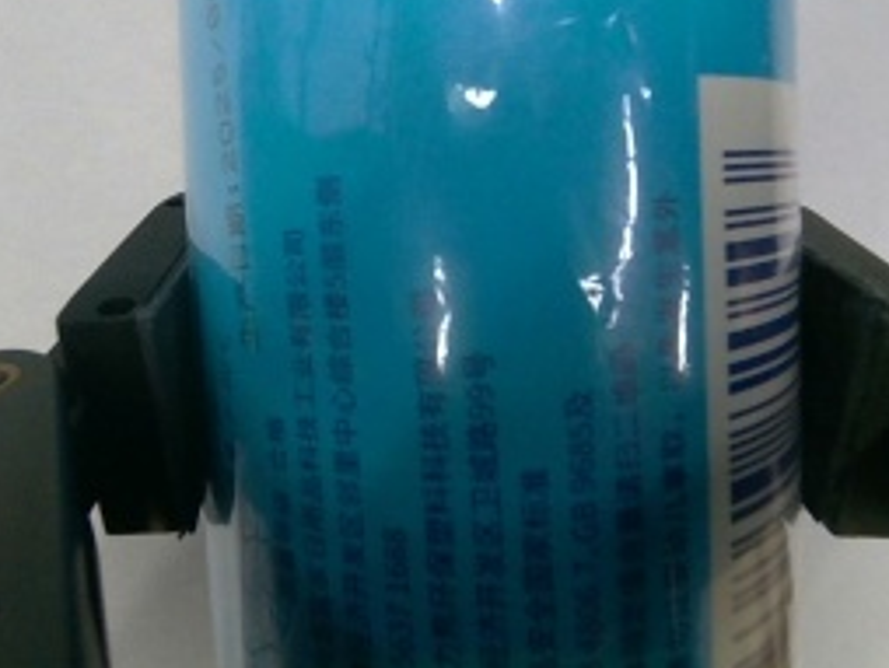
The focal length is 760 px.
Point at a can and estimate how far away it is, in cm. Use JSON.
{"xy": [484, 8], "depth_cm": 6.3}
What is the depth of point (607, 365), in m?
0.065
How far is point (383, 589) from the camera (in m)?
0.067
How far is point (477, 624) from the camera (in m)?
0.066
